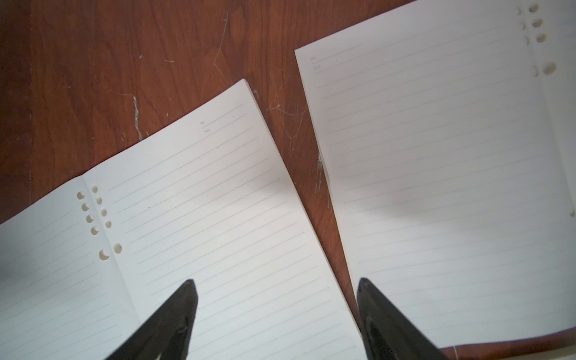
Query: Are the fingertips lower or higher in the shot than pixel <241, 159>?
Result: Lower
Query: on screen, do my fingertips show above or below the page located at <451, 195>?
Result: Below
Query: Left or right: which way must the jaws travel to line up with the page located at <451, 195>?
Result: Right
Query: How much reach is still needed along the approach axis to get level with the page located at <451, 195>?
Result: 5.9cm
